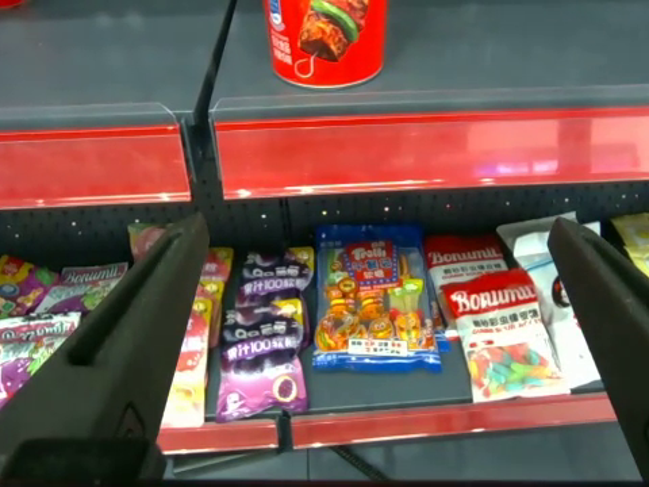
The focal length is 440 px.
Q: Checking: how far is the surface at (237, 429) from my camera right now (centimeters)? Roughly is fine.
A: About 52 centimeters
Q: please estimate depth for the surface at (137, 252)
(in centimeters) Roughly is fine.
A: About 71 centimeters
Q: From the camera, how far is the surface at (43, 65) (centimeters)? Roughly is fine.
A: About 31 centimeters
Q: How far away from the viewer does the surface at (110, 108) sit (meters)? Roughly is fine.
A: About 0.27 meters
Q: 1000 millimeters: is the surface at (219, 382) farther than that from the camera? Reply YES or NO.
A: NO
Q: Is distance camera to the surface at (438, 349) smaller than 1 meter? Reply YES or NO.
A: YES
